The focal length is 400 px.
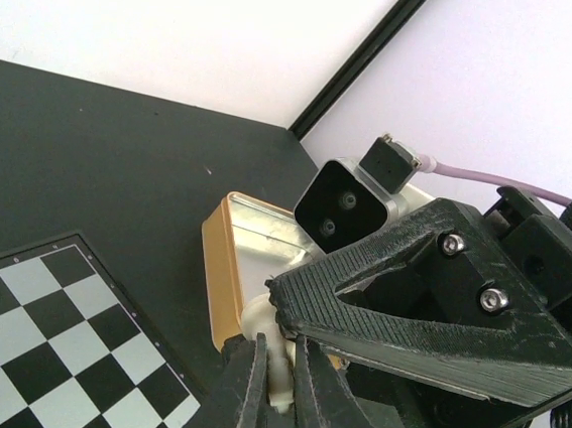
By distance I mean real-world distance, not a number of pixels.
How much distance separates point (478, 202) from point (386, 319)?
0.659m

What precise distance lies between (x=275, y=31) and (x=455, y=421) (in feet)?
2.107

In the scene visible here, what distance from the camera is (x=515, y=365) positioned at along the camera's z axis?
9.5 centimetres

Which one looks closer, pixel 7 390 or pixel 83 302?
pixel 7 390

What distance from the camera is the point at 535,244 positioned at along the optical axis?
127mm

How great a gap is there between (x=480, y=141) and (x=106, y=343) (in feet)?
2.124

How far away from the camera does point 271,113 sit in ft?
2.694

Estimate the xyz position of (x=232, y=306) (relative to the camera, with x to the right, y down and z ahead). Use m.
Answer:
(-0.050, 0.087, 0.367)

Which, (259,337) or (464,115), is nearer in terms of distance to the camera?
(259,337)

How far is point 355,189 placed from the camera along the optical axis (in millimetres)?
182

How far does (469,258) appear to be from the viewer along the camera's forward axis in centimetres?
12.2

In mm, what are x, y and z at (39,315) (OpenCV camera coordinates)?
(-177, 73, 277)

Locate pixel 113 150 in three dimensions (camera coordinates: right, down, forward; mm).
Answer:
(-203, -75, 463)

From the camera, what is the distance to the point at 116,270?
14.10 inches

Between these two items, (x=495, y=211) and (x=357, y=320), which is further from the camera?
(x=495, y=211)

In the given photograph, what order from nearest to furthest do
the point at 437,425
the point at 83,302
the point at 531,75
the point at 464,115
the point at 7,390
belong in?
the point at 437,425 → the point at 7,390 → the point at 83,302 → the point at 531,75 → the point at 464,115

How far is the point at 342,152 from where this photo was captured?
84.6 centimetres

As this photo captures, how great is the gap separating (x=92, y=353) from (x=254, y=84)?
56.1cm

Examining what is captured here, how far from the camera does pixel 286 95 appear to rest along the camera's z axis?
79.8cm

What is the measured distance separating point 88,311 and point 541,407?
0.980 ft

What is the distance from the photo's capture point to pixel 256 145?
713mm

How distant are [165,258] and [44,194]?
0.416 feet

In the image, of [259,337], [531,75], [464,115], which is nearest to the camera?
[259,337]
